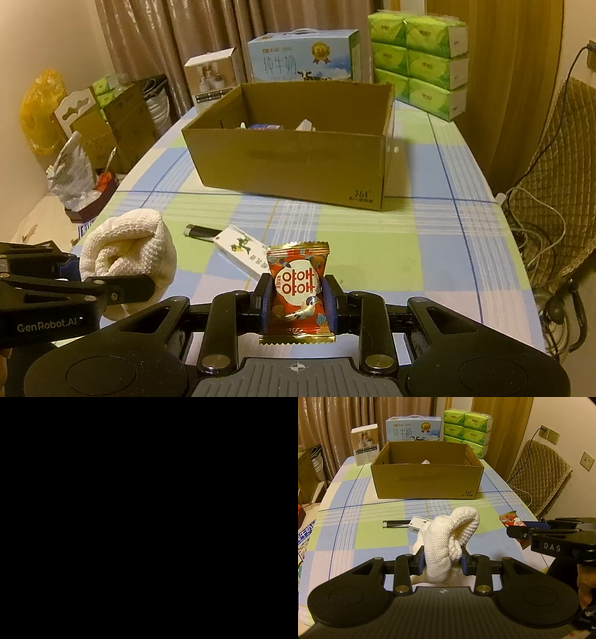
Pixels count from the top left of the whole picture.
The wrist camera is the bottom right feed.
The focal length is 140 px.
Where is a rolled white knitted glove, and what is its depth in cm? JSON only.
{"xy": [447, 542], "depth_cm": 12.3}
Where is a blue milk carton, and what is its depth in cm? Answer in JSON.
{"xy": [413, 430], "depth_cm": 56.4}
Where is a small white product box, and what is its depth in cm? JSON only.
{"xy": [366, 444], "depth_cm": 51.3}
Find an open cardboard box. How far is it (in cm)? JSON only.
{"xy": [426, 481], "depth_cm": 39.7}
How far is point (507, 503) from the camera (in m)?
0.481
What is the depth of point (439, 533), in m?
0.124
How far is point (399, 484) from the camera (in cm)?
39.5
